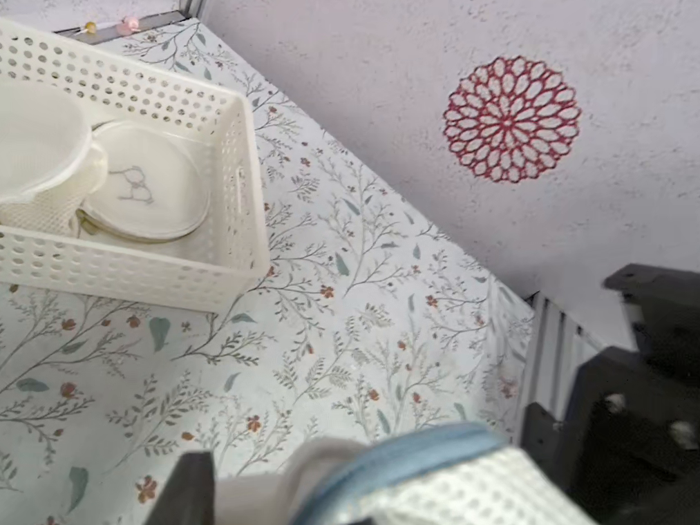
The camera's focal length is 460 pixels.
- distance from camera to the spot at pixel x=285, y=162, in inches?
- 24.9 inches.
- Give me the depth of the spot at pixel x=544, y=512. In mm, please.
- 107 millimetres.
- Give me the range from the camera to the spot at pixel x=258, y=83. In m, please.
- 0.700 metres.
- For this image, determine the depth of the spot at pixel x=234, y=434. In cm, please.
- 40.5 centimetres.
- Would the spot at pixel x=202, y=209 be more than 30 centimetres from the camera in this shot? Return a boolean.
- True
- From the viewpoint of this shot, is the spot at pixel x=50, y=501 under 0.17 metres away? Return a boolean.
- False
